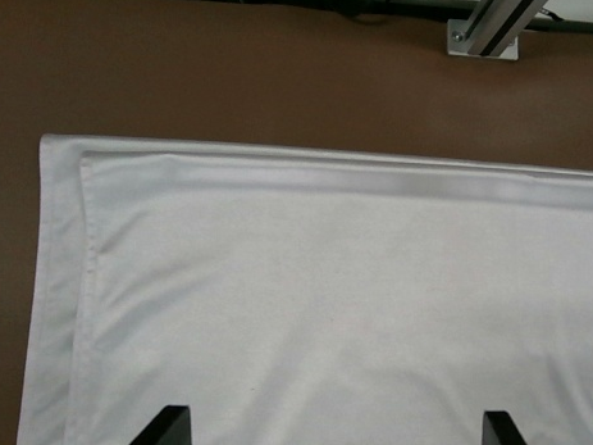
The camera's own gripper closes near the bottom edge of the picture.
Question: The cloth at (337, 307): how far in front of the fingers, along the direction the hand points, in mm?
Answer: 336 millimeters.

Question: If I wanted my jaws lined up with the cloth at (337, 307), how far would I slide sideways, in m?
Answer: Left 0.022 meters.

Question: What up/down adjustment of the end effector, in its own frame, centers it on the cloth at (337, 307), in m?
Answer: Down 0.030 meters.

